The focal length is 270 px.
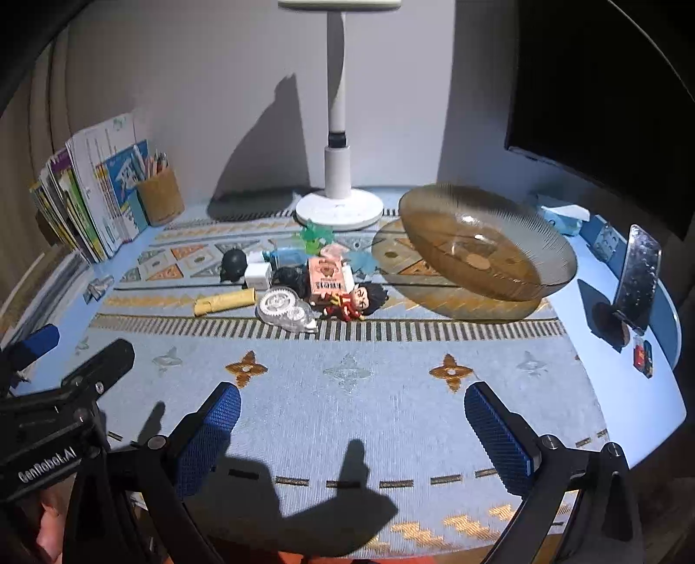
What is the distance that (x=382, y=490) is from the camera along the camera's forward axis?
16.7 cm

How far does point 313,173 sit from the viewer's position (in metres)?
0.506

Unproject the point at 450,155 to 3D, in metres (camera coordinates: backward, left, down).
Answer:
(-0.459, -0.205, -0.313)

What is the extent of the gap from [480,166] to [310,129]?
0.360m

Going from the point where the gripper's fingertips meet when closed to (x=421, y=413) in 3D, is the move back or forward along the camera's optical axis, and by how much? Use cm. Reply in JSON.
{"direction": "forward", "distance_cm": 8.4}

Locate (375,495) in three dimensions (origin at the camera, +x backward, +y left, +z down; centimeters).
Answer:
(-16.4, -1.9, 14.1)

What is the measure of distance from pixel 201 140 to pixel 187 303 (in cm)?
39.1

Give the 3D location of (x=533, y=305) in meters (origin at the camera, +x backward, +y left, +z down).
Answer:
(-0.302, -0.247, -0.004)

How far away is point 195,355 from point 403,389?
0.216 m

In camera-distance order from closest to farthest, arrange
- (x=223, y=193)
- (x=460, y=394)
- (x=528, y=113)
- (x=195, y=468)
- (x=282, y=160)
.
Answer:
1. (x=195, y=468)
2. (x=460, y=394)
3. (x=528, y=113)
4. (x=282, y=160)
5. (x=223, y=193)

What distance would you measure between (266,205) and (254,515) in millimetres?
514

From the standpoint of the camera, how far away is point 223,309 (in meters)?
0.294

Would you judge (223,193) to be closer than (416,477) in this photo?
No

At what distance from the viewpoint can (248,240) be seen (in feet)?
1.335

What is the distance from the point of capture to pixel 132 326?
27.6cm

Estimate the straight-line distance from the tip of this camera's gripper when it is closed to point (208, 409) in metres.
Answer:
0.070

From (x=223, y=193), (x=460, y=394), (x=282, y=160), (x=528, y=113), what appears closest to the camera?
(x=460, y=394)

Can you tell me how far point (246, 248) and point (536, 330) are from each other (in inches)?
16.80

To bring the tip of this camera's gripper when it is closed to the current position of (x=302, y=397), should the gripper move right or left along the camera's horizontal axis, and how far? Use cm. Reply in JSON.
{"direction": "left", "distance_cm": 4.3}

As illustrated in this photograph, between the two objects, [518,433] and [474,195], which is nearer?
[518,433]

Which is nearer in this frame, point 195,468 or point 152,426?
point 195,468

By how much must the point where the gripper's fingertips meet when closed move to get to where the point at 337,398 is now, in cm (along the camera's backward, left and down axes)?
(-9.6, 1.2, 4.3)

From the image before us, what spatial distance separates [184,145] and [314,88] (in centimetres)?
31.1

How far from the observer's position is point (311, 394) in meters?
0.227

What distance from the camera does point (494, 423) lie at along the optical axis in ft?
0.264

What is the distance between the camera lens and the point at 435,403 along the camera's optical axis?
21.9cm

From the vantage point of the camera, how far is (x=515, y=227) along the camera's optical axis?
393 millimetres
